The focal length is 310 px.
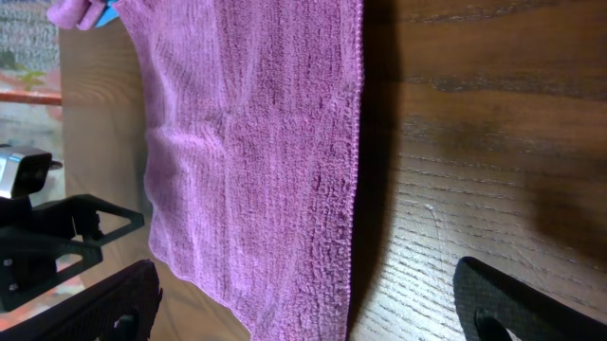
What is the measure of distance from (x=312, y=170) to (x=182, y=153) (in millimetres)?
176

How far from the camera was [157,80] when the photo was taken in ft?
1.045

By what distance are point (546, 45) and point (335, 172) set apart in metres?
0.087

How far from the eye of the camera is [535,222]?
4.05 inches

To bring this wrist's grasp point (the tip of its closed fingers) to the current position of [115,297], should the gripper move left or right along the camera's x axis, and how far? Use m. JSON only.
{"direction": "left", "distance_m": 0.045}

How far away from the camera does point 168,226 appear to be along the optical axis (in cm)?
29.9

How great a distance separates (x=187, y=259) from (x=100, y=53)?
0.407 meters

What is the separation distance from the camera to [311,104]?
170mm

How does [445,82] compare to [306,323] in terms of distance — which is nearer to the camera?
[445,82]

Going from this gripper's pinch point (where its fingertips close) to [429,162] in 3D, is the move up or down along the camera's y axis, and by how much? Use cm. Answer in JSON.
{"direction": "up", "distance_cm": 3.8}

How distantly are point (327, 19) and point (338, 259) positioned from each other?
0.394 ft

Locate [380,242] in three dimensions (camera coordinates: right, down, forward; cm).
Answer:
(3.8, 3.5, 14.6)

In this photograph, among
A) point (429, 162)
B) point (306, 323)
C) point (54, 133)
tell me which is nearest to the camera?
point (429, 162)

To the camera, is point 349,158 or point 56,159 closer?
point 349,158

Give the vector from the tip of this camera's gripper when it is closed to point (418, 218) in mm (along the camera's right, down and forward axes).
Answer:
(51, -14, 37)

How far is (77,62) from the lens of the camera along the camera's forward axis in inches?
24.86

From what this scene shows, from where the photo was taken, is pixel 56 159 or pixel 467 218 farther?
pixel 56 159

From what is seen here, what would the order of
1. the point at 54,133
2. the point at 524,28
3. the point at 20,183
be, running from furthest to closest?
the point at 54,133
the point at 20,183
the point at 524,28

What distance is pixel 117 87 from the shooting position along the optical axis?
0.437 metres

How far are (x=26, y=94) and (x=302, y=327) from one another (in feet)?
4.034

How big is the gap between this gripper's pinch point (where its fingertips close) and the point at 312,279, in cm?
5.4

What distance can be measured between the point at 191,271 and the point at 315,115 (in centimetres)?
20.3

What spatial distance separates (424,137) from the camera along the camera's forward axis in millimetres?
128

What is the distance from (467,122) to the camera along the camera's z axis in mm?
116

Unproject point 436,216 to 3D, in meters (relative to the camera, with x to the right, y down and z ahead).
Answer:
(0.056, 0.020, 0.126)

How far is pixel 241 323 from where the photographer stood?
23.9 cm

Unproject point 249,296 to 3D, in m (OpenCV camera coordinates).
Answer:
(-0.037, 0.092, 0.221)
